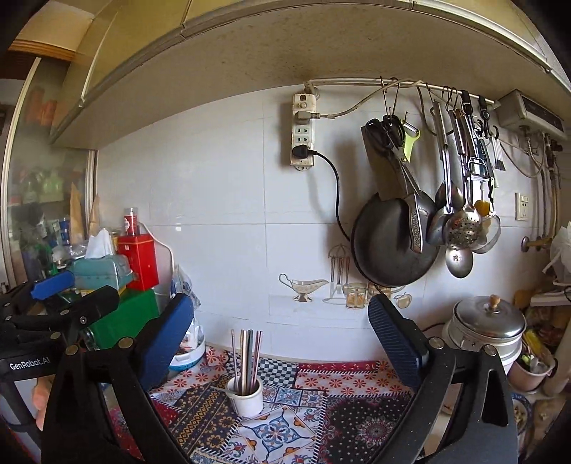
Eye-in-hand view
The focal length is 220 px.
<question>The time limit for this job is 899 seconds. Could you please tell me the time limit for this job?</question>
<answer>The time limit for this job is 899 seconds.</answer>
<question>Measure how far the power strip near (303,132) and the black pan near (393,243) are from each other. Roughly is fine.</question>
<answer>approx. 328 mm</answer>
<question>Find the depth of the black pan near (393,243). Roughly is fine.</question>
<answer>approx. 425 mm</answer>
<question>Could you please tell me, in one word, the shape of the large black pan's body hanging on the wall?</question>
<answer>Round</answer>
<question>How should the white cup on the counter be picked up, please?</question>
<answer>Grip its sides gently and keep it upright.</answer>
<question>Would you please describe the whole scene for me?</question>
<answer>This is a kitchen with white tiled walls, overhead cabinets and a counter covered in a colourful patterned design. Ladles, scissors and a large black pan hang from a rail on the right, and a white cup of chopsticks stands on the counter. Two dark gripper fingers reach in from the lower part of the view.</answer>
